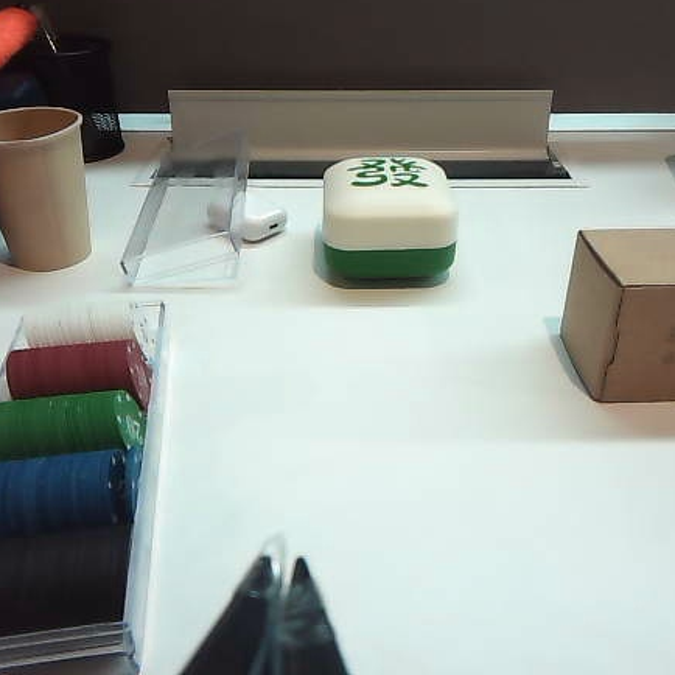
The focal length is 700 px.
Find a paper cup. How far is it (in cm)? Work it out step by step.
Position in the image: (25, 150)
Opposite edges: (18, 109), (31, 269)
Apparent span = √((31 − 18)² + (269 − 109)²) = 161 px
Real span ≈ 10.7 cm
Depth = focal length × real span / apparent span = 700 × 10.7 / 161 = 46.5 cm
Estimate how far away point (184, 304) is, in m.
0.44
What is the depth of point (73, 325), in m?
0.35
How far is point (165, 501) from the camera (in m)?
0.30
